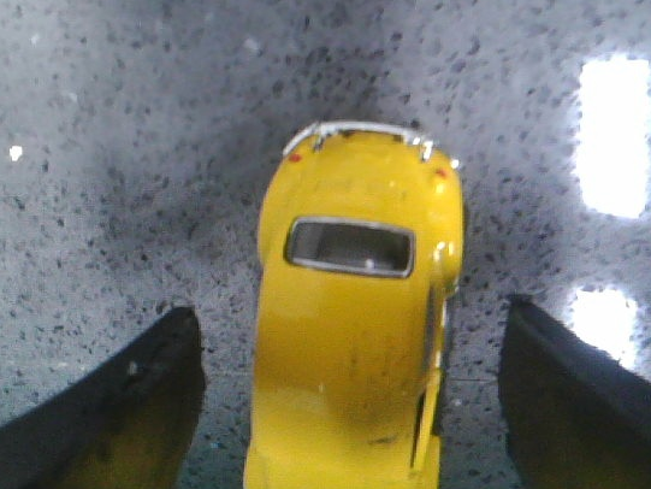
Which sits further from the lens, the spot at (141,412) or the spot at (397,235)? spot at (397,235)
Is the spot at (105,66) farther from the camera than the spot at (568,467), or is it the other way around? spot at (105,66)
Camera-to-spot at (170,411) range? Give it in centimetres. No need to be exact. 10
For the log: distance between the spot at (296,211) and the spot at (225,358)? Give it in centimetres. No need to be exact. 6
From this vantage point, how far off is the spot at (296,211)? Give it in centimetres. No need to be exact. 12
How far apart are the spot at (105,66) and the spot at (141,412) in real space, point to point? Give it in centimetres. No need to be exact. 9
